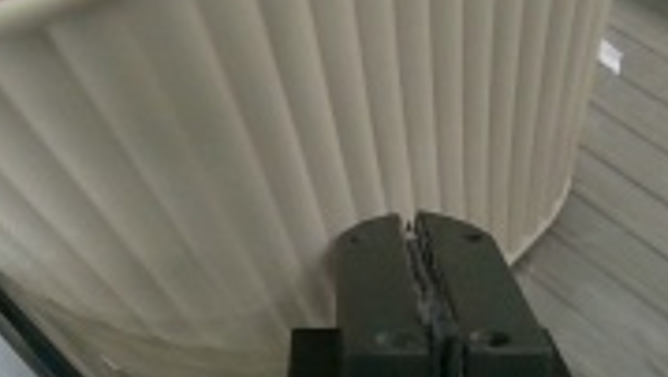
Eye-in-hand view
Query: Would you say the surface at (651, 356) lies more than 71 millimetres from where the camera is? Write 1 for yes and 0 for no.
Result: 1
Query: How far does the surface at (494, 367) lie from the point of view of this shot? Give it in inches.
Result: 2.9 inches
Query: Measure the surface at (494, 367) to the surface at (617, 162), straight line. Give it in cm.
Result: 10.8 centimetres
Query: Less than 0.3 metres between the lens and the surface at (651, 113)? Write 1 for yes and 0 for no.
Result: 1
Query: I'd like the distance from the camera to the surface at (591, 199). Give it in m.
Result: 0.167 metres
